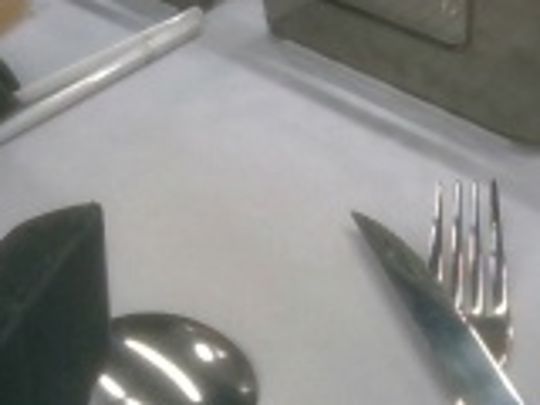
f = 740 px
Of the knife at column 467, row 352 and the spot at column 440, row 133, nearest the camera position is the knife at column 467, row 352.
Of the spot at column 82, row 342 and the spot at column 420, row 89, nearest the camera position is the spot at column 82, row 342.
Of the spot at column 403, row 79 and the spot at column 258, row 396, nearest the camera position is the spot at column 258, row 396.
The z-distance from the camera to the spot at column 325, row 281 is 23.4 centimetres.
